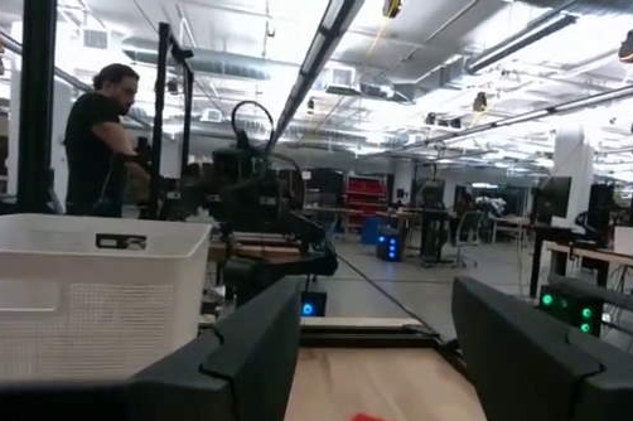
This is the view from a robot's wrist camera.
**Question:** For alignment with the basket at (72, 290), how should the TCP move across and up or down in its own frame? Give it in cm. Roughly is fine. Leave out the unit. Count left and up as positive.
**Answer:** (+24, -12)

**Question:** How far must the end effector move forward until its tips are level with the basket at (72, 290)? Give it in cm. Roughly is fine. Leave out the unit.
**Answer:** 21

